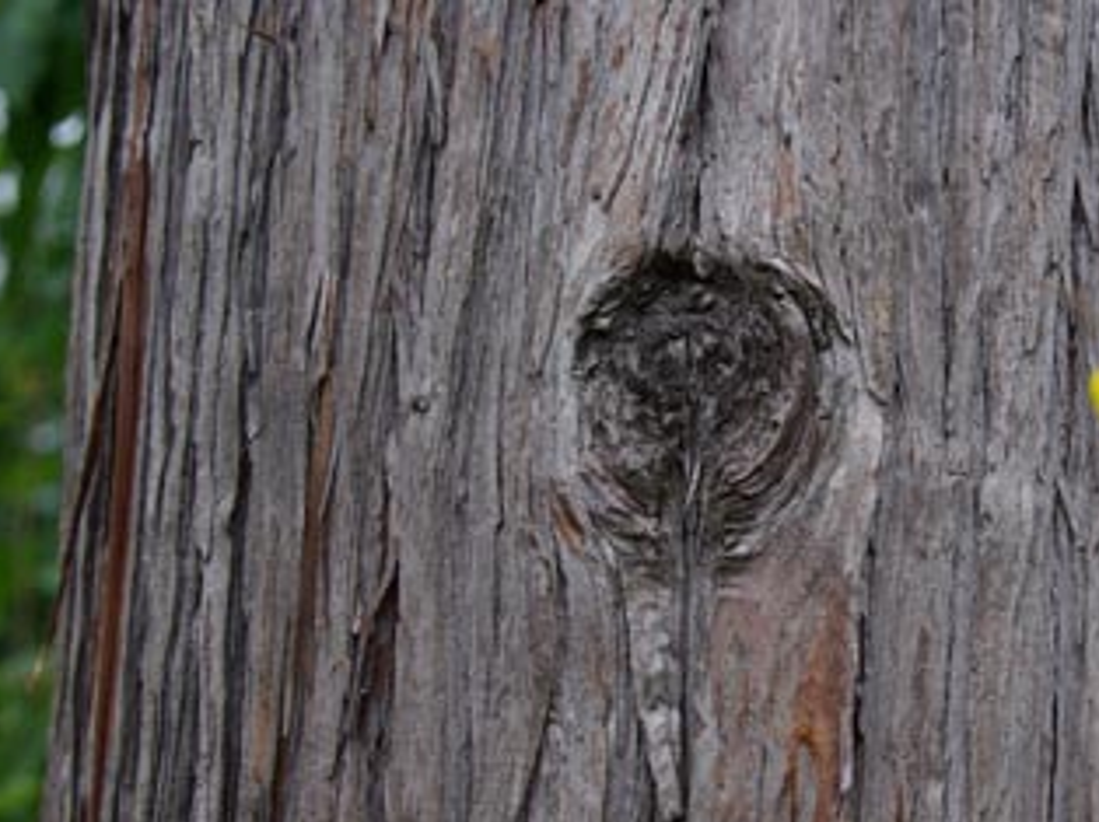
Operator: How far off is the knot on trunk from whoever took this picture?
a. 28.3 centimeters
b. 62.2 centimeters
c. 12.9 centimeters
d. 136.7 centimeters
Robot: b
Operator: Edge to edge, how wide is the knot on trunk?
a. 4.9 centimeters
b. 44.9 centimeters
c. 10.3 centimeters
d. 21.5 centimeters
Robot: a
